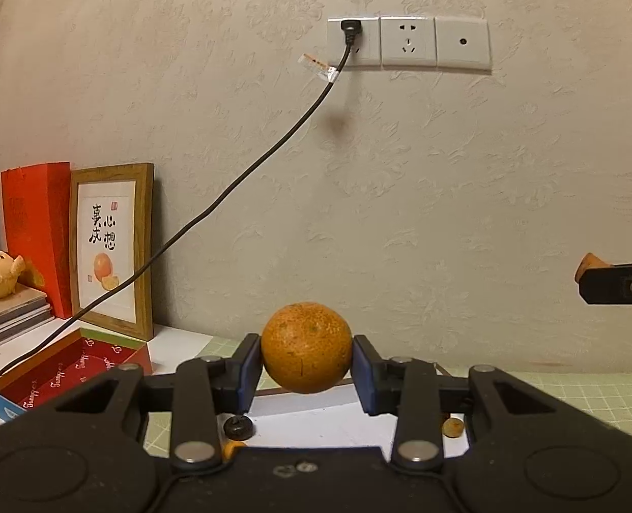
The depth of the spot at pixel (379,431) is 46 centimetres.
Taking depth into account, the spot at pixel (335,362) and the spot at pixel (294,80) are 56 centimetres apart.
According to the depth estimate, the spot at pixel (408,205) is 59 centimetres from the camera.
